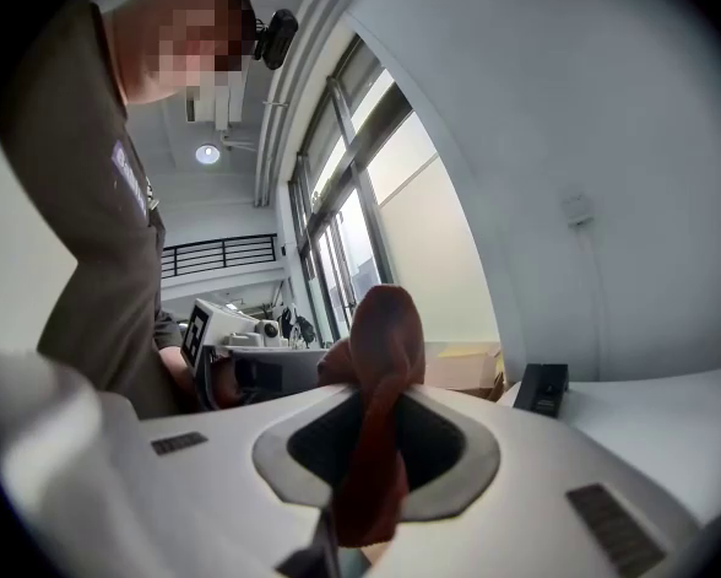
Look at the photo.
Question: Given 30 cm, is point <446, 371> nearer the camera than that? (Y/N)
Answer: N

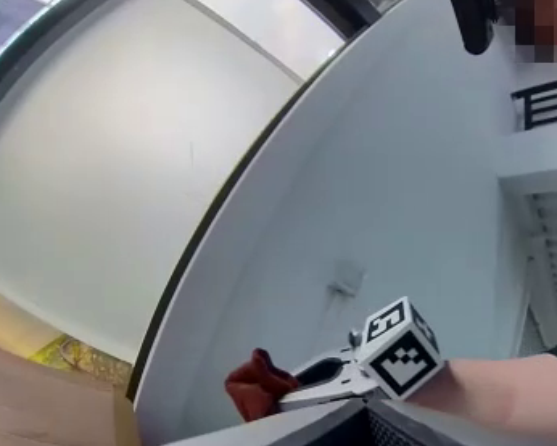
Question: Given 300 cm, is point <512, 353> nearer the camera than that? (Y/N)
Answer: Y

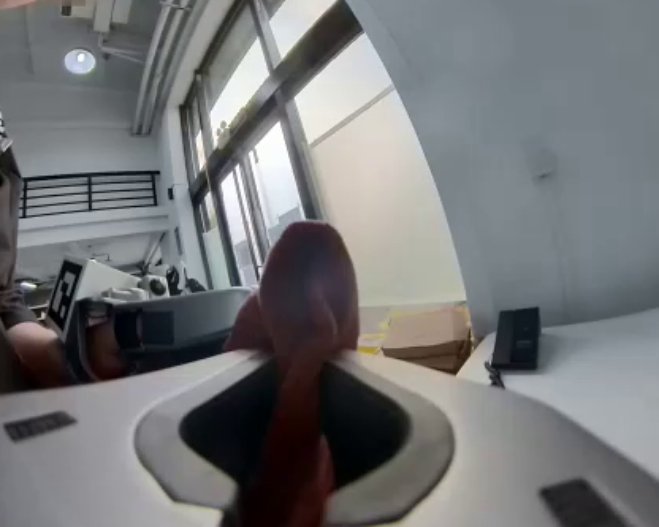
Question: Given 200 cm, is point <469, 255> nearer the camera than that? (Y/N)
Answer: Y

